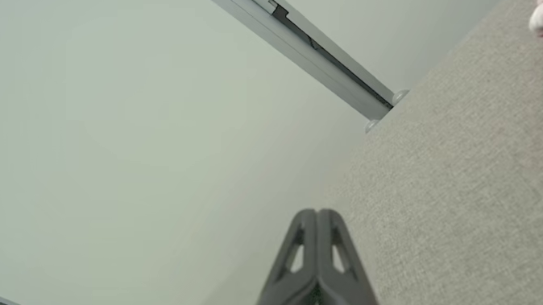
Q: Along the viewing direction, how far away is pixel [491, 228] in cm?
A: It's roughly 19.1 cm from the lens.
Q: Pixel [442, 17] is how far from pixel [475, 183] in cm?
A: My estimate is 48.8 cm.
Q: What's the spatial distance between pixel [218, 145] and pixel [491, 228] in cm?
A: About 63.3 cm, straight-line.
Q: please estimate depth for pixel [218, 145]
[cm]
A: About 78.4 cm from the camera.
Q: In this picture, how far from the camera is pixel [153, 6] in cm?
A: Around 66.5 cm.
